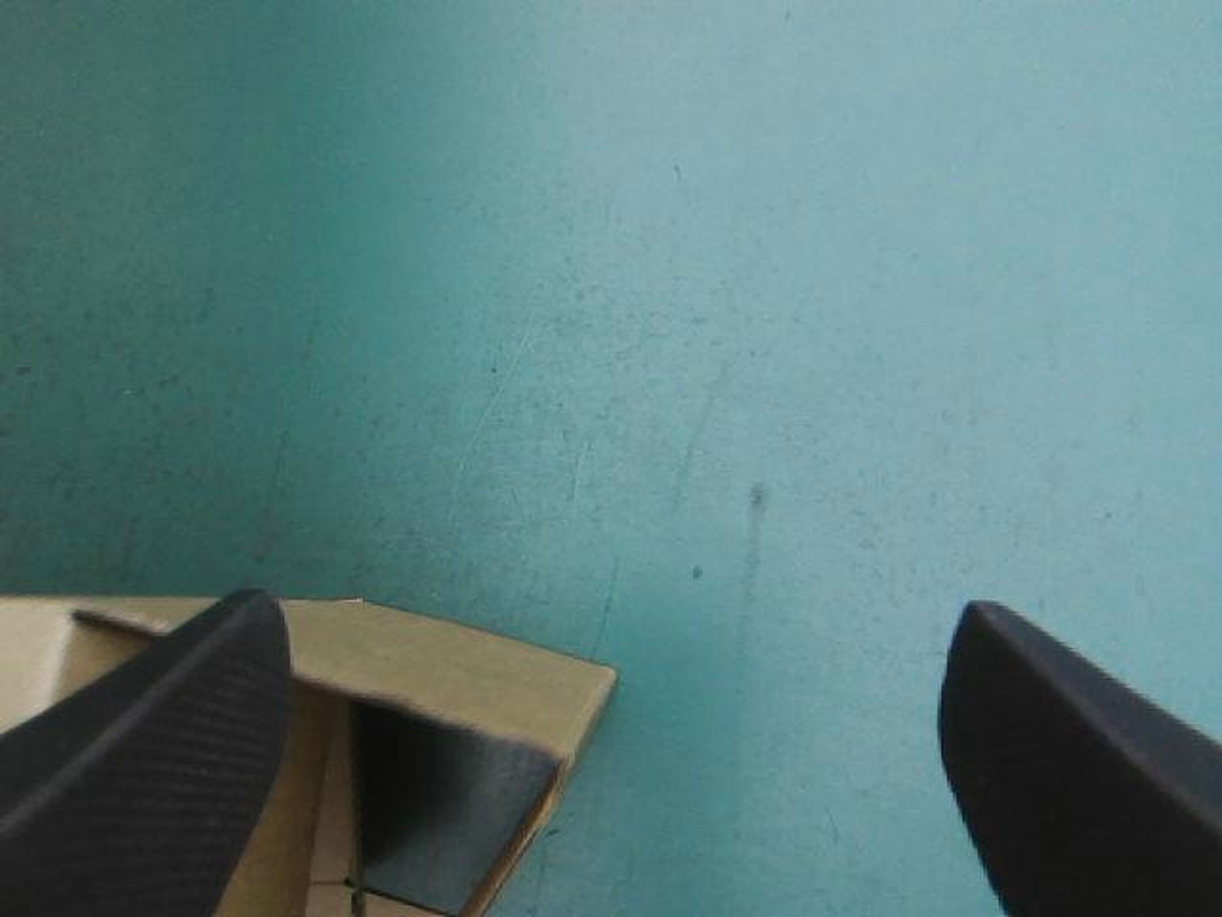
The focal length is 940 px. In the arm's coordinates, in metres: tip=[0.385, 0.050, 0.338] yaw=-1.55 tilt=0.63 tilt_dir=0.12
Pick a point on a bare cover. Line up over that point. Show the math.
Bare cover: at (764, 287)
Going straight down, the gripper lands at: (653, 665)
Gap right in the image: about 0.046 m
Gap up in the image: about 0.154 m
Image right, in the arm's axes = (cos(yaw), sin(yaw)) = (cos(-1.55), sin(-1.55)) = (0.021, -1.000)
Image up, in the arm's axes = (-sin(yaw), cos(yaw)) = (1.000, 0.021)
Move = gap right * image right + gap up * image up = 0.046 * (0.021, -1.000) + 0.154 * (1.000, 0.021) = (0.155, -0.043) m
Goal = tip + move = (0.385, 0.050) + (0.155, -0.043) = (0.540, 0.007) m
Distance to move = sqrt(0.155^2 + (-0.043)^2) = 0.161 m
Already lined up (within 0.02 m)? 0.161 >= 0.02, so no
